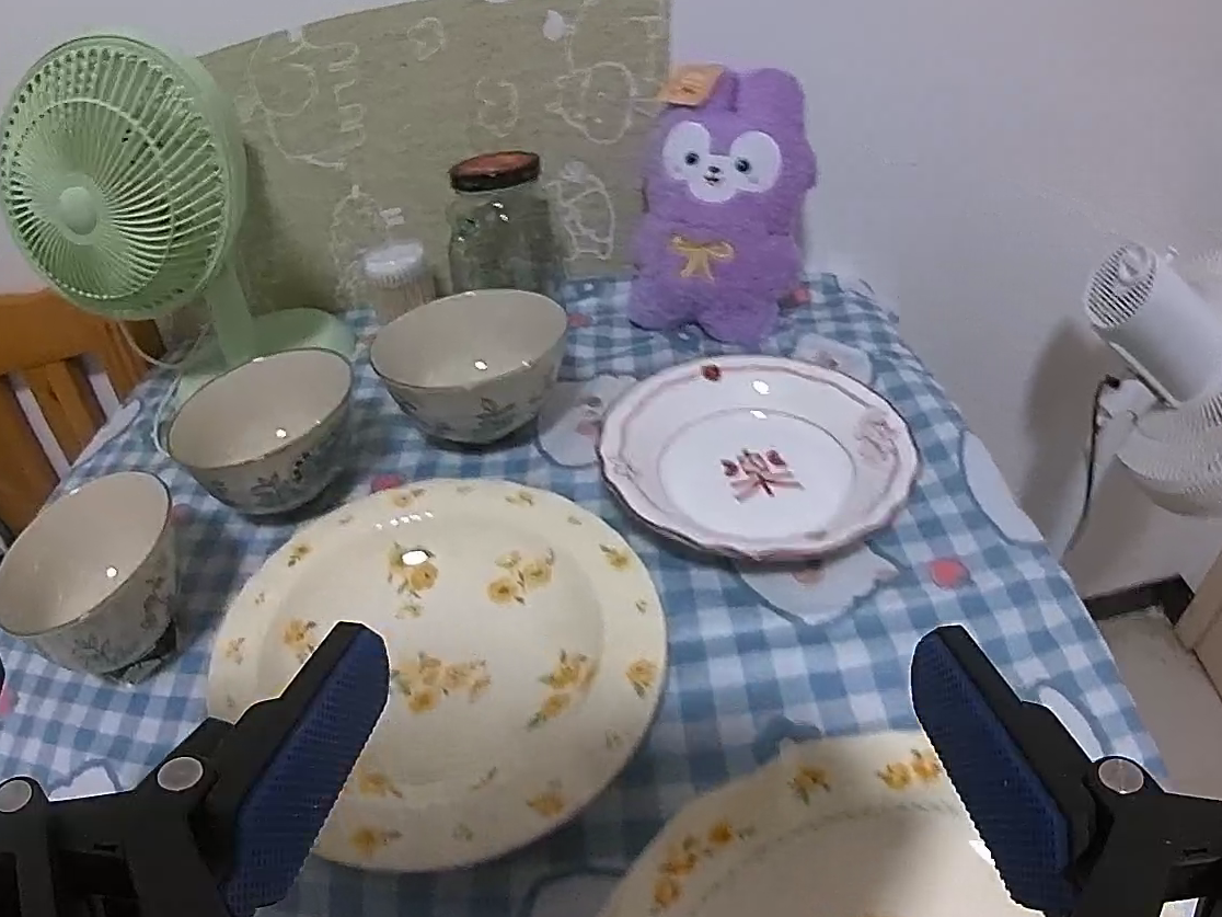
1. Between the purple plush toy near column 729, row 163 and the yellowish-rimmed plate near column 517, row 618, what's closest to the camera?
yellowish-rimmed plate
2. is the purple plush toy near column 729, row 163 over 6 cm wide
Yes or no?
Yes
